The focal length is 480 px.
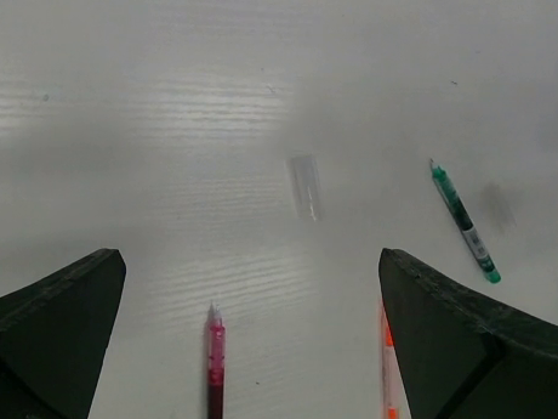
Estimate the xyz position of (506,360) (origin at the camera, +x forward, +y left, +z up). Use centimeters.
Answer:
(7.3, -3.5, -2.3)

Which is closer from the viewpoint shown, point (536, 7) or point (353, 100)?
point (353, 100)

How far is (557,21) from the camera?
386 millimetres

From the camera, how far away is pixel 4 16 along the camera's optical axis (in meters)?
0.21

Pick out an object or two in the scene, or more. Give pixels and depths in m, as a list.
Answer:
- pale pen cap (302, 188): 0.295 m
- maroon pen (214, 400): 0.280 m

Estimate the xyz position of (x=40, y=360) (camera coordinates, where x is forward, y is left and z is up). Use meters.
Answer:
(0.096, 0.049, -0.031)

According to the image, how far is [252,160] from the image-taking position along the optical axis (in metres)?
0.28

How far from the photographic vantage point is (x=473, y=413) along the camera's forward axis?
0.08m

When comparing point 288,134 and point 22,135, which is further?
point 288,134

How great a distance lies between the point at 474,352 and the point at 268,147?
21.1 centimetres

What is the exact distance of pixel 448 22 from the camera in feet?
1.09

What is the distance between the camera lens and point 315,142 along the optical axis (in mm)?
295

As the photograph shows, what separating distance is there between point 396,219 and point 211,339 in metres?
0.15

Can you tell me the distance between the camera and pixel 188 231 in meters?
0.27

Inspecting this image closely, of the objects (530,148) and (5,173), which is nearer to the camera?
(5,173)

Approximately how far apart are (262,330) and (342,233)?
8.1cm

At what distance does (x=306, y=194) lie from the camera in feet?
0.97

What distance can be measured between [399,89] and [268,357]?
196 mm
